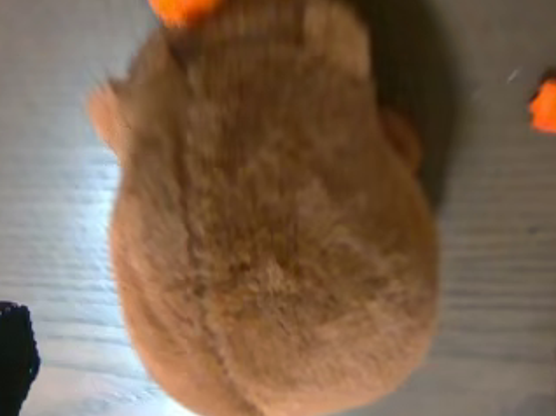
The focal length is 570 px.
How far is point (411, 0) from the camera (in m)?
0.172
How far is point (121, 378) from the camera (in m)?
0.229
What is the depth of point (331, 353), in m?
0.121
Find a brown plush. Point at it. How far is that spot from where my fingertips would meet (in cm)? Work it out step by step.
Where the fingertips would meet: pixel (292, 352), depth: about 9.5 cm
Brown plush: pixel (277, 249), depth: about 11.5 cm
Ahead = object depth - fingertip depth = 11.5 - 9.5 = 2.0 cm
Right of the fingertips: about -0.3 cm
Down from the fingertips: about -1.4 cm
Straight-line distance = sqrt(ahead^2 + right^2 + down^2) = sqrt(2.0^2 + (-0.3)^2 + (-1.4)^2) = 2.5 cm
